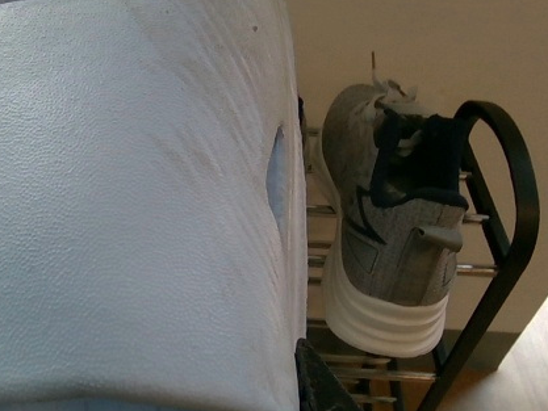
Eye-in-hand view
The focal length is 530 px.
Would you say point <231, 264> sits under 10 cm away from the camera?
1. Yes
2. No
1.
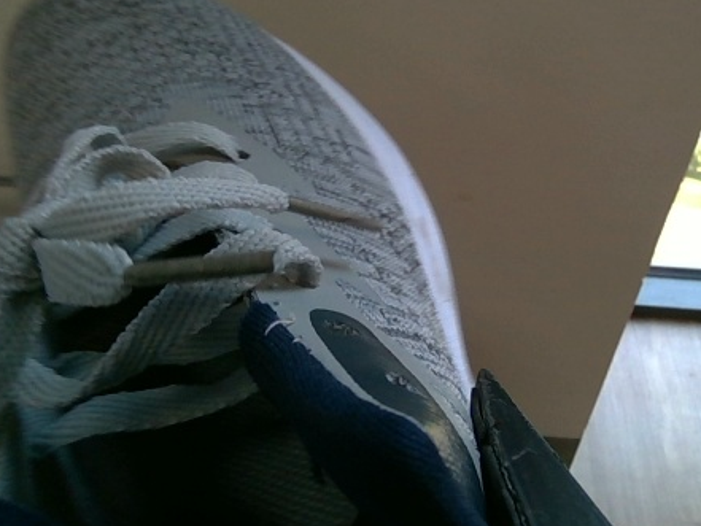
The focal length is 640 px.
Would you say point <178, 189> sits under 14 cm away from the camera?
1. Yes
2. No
1.
